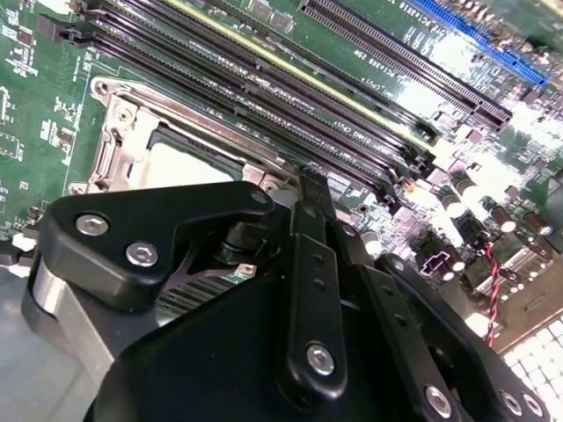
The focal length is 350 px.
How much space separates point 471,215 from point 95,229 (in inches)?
6.27

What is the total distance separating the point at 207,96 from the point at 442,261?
130 mm

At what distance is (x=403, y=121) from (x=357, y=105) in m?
0.02

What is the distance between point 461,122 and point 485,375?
99 millimetres

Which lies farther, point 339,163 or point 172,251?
point 339,163

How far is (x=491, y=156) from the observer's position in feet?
0.49

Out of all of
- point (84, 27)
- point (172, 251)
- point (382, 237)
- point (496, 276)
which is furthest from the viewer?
point (382, 237)

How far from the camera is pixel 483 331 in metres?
0.17

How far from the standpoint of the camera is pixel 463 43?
12.7cm

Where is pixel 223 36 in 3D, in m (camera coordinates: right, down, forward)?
(-0.021, -0.064, 0.128)

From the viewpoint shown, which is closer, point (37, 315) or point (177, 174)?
point (37, 315)

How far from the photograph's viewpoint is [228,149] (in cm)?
15.1

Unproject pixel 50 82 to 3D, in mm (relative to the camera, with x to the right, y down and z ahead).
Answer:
(-96, -53, 144)

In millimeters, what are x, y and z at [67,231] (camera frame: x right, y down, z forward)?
(-42, 4, 69)

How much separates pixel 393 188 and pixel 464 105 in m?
0.04

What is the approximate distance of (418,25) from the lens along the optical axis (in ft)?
0.41

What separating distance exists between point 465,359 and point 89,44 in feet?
0.53

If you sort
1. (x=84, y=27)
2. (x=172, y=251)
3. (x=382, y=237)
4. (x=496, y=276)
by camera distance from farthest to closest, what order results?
1. (x=382, y=237)
2. (x=496, y=276)
3. (x=84, y=27)
4. (x=172, y=251)

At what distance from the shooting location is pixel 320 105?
140 mm

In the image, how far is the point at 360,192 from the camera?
16.2 cm

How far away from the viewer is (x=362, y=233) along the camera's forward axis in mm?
174

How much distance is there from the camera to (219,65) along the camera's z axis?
134 millimetres
